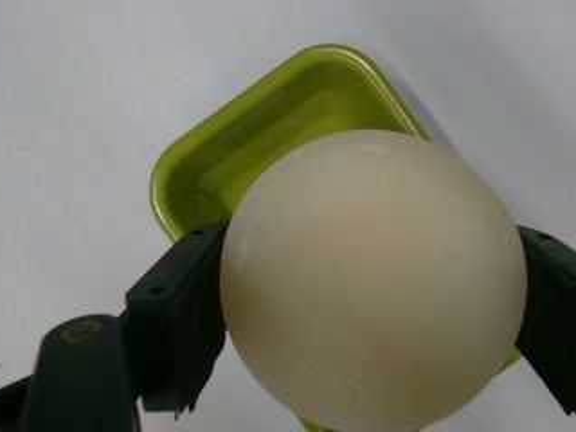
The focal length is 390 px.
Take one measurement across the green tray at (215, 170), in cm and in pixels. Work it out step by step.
Real size ≈ 8.6 cm
Edge pixels: (150, 183), (390, 83)
Size in the image = √((390 - 150)² + (183 - 83)²) = 260 px
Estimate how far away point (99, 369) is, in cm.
5.5
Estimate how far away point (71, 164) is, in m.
0.168
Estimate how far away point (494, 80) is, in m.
0.162
